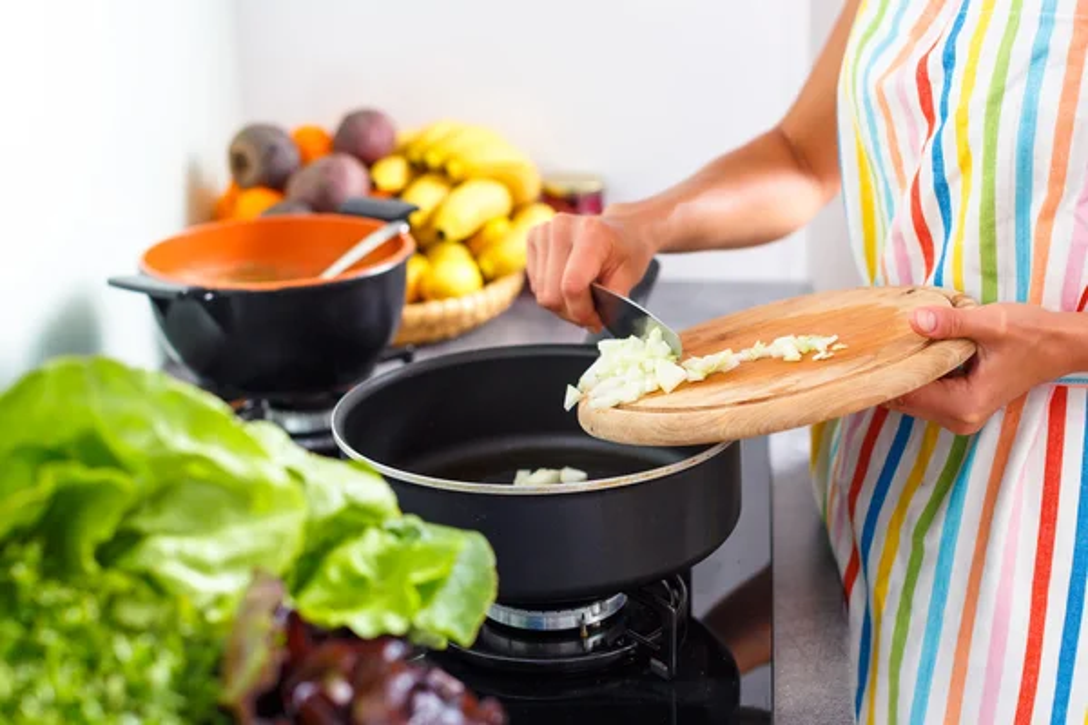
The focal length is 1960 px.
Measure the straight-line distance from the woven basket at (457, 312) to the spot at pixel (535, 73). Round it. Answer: 1 foot
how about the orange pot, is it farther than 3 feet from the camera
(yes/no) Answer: Yes
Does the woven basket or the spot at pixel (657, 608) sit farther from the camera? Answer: The woven basket
